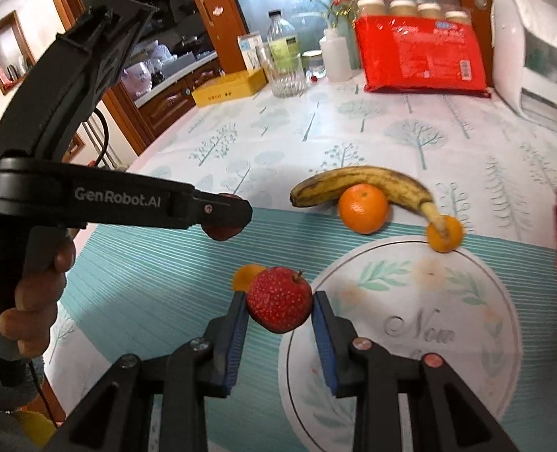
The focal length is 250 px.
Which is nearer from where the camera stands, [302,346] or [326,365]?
[326,365]

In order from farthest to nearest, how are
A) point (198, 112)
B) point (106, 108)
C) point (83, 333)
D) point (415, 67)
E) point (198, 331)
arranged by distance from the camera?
point (106, 108), point (198, 112), point (415, 67), point (83, 333), point (198, 331)

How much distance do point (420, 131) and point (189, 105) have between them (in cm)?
154.1

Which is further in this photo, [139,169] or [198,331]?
[139,169]

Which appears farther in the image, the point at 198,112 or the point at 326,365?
the point at 198,112

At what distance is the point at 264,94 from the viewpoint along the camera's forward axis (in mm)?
511

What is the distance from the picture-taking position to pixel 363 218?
0.631 ft

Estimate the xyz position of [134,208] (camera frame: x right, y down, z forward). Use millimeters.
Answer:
(-47, -6, 70)

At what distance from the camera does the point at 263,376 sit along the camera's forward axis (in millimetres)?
155

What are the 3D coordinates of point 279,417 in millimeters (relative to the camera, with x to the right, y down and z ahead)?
(0, 134, 132)

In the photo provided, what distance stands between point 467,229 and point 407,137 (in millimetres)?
163

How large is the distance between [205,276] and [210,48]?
6.961 ft

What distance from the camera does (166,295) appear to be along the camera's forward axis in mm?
224

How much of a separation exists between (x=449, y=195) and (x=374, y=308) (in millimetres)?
151

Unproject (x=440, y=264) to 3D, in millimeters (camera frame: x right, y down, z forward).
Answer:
(137, 32, 171)

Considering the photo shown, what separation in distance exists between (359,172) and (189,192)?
177 mm

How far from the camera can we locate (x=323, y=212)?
239 mm

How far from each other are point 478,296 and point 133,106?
1.416 metres

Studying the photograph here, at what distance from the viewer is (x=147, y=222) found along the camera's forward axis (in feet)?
0.244

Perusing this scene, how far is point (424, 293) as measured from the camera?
16.1 centimetres

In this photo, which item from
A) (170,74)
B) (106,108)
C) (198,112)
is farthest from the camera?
(170,74)

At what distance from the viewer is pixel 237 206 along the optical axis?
0.481 ft

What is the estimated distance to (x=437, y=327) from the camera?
141 millimetres
